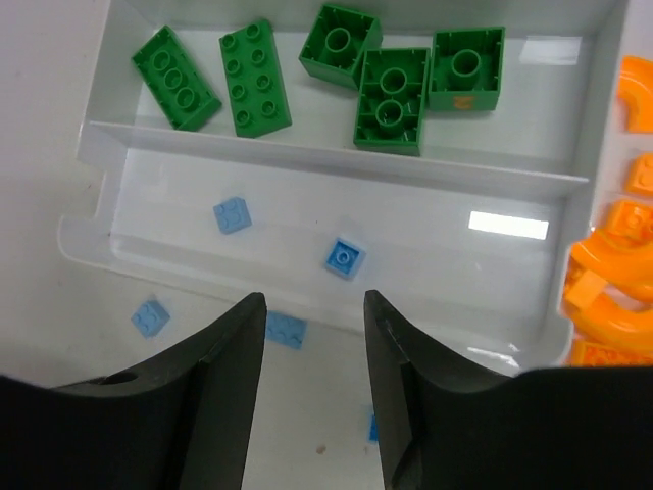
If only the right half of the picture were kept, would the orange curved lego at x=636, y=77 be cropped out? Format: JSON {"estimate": "no"}
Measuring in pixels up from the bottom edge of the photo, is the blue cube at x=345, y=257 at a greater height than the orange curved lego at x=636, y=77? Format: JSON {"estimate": "no"}
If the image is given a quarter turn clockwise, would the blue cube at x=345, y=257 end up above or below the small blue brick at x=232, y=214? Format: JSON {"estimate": "below"}
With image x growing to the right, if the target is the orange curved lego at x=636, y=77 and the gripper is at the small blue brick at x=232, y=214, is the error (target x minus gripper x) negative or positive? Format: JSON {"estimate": "positive"}
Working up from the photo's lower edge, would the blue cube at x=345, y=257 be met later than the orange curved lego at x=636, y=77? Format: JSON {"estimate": "no"}
